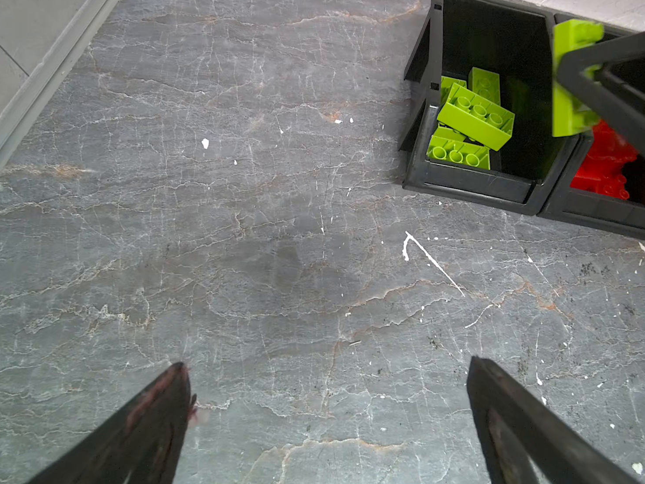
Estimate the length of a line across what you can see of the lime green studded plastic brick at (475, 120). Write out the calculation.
Physical size ~ 3.9 cm
Edge pixels: (468, 136), (487, 100)
Apparent size = sqrt((487 - 468)**2 + (136 - 100)**2) = 41 px
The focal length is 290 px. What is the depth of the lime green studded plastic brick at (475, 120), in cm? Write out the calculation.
Distance from the camera = focal length * physical size / apparent size = 290 * 3.9 / 41 = 27.6 cm
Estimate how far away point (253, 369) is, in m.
0.21
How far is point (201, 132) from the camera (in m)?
0.28
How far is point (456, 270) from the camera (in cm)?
25.8
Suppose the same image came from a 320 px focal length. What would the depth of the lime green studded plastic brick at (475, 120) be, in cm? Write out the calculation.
Distance from the camera = focal length * physical size / apparent size = 320 * 3.9 / 41 = 30.4 cm
